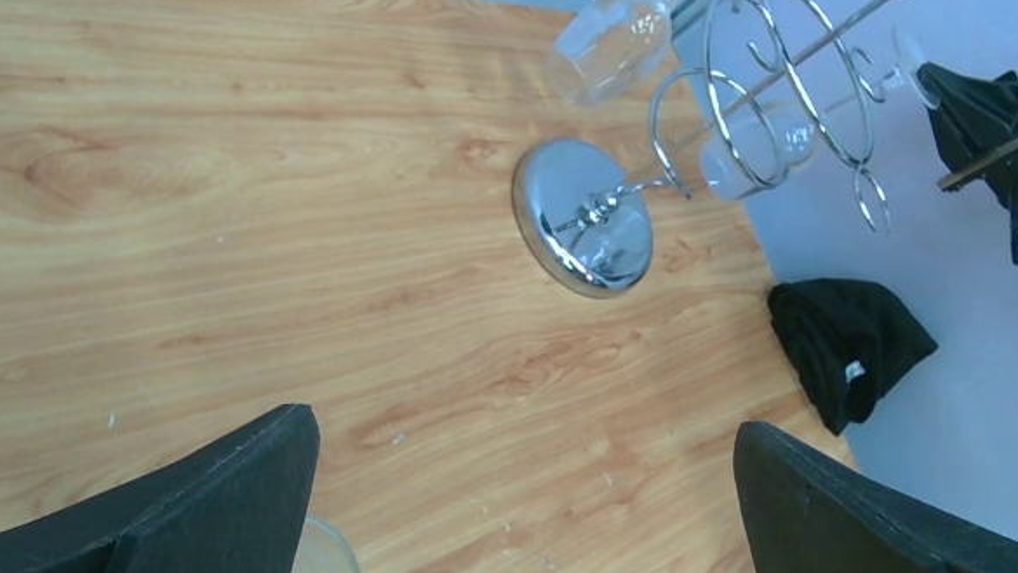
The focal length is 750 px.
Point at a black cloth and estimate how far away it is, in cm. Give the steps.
Position in the image: (844, 347)
Endpoints: (818, 279), (886, 394)
Apparent size = √((886 - 818)² + (394 - 279)²) = 134 px
Physical size ≈ 13.8 cm
Depth = focal length · physical size / apparent size = 750 · 13.8 / 134 = 77.2 cm
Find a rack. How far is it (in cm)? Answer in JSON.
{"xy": [582, 222], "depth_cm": 63.1}
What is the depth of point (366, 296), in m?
0.50
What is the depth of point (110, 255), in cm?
40.7
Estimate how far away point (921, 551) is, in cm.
8.1
